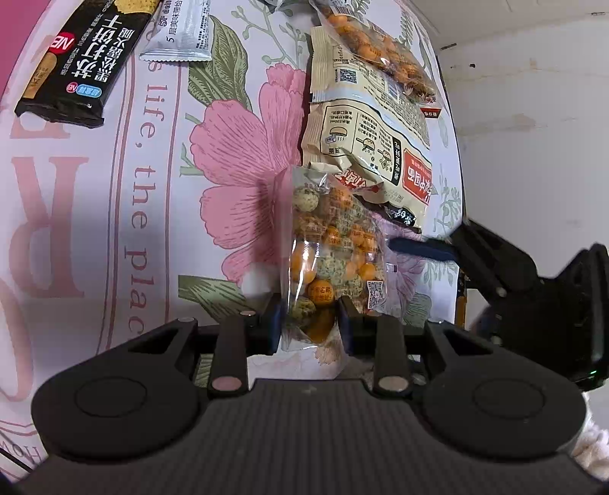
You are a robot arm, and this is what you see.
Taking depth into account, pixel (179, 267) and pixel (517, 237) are 154.2 cm apart.
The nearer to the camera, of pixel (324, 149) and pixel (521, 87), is pixel (324, 149).
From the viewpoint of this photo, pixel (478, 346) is 7.1 cm away.
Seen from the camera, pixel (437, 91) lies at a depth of 26.9 cm.
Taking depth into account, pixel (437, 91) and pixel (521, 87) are 140.9 cm apart.
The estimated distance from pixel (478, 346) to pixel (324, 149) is 16.7 cm.
